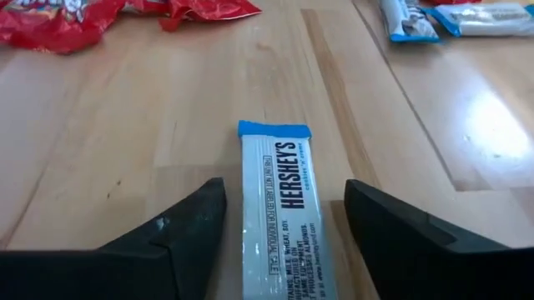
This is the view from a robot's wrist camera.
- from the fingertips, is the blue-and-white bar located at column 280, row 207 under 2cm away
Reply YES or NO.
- YES
